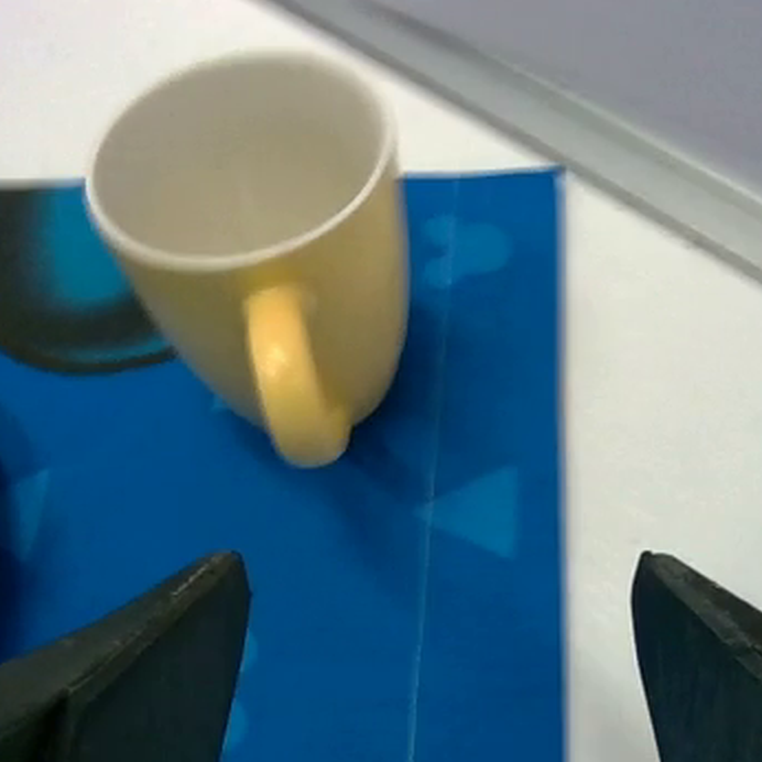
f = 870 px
Input: If the photo were mistakenly rotated 180 degrees and then flipped top-to-bottom, which side of centre would the pale yellow cup be on, left or right?
Output: Right.
Input: To retreat from the pale yellow cup, should a gripper at the image's centre head right or left in the picture?
Output: Right.
Input: Scanning this photo from top to bottom, which of the handle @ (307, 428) or the pale yellow cup do you reach last?
Output: The handle.
